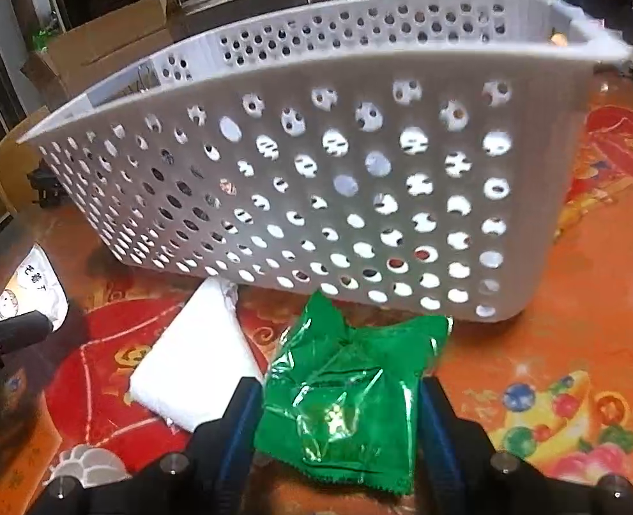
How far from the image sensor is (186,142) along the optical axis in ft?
0.43

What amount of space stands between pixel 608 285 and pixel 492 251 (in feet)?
0.33

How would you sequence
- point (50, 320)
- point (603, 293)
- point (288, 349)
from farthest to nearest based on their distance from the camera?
point (50, 320) > point (603, 293) > point (288, 349)

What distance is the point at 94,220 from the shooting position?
8.56 inches

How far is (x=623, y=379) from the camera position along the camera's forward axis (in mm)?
124

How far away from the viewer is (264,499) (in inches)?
5.14

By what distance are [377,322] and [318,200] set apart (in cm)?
7.4

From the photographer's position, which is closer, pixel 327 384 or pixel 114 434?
pixel 327 384

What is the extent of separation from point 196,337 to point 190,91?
0.10 meters

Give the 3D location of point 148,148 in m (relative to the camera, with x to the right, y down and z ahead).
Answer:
(-0.067, -0.044, 0.142)

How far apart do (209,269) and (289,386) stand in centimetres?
10.3

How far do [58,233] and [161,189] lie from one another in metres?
0.30

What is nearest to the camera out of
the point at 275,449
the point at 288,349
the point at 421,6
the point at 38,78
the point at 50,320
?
the point at 275,449

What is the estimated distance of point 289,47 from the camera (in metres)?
0.30

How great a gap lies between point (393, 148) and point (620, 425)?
0.453 feet

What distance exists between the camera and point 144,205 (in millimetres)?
175

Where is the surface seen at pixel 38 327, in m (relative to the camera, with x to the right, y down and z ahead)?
(-0.164, 0.037, 0.186)

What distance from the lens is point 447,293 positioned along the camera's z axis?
14.7 cm

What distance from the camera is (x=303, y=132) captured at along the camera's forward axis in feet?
0.37

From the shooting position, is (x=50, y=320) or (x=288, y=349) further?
(x=50, y=320)

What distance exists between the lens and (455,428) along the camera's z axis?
83mm

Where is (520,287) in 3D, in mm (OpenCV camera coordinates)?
(78, 11, 136)

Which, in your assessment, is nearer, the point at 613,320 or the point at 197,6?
the point at 613,320
